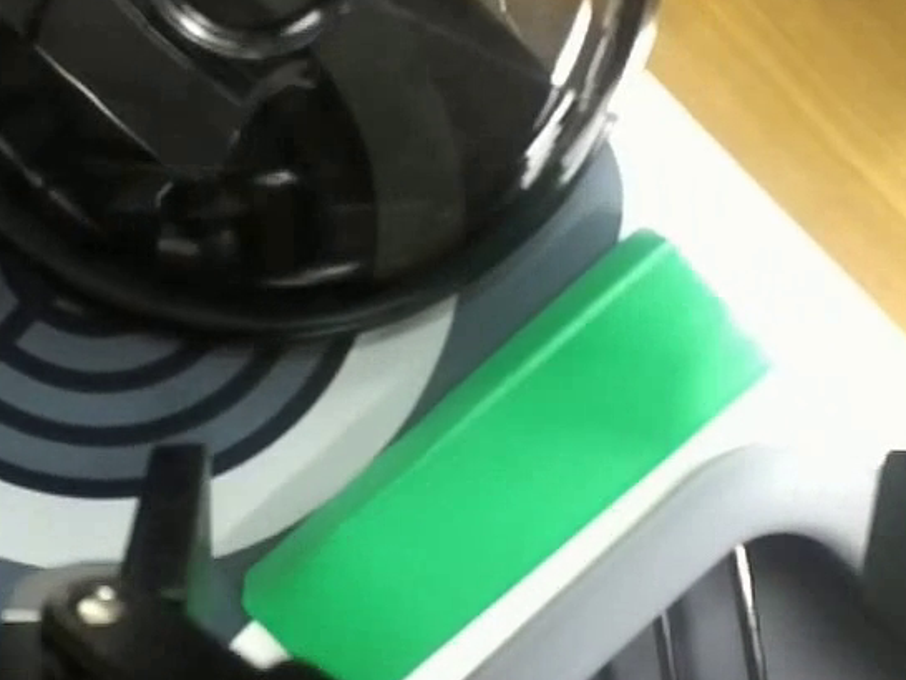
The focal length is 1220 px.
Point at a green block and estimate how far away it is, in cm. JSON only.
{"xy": [619, 372], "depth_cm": 19.0}
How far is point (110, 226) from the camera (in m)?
0.184
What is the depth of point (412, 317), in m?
0.201
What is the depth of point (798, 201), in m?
0.727
